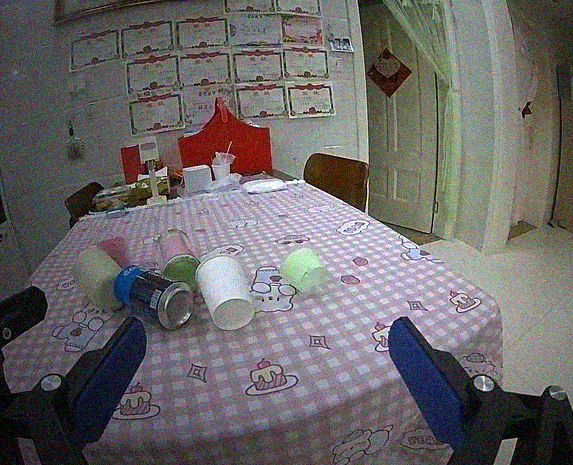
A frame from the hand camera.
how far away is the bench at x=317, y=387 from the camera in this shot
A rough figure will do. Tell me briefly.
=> 28 centimetres from the camera.
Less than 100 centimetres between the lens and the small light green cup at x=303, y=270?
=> Yes
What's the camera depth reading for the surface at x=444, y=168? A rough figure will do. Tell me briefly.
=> 214 centimetres or so.
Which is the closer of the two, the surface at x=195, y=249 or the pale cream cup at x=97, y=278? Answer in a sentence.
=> Pretty sure it's the pale cream cup at x=97, y=278.
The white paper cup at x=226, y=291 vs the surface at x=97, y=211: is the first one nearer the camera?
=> Yes
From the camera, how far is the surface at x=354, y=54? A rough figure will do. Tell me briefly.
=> About 155 centimetres.
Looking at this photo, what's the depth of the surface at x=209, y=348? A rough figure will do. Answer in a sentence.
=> The camera is 34 centimetres from the surface at x=209, y=348.
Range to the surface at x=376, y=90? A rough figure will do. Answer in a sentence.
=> I'd say 234 centimetres.
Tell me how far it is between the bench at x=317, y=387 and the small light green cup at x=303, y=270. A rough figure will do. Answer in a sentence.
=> I get 17 centimetres.
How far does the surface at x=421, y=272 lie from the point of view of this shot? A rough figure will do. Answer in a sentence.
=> That's 47 centimetres.
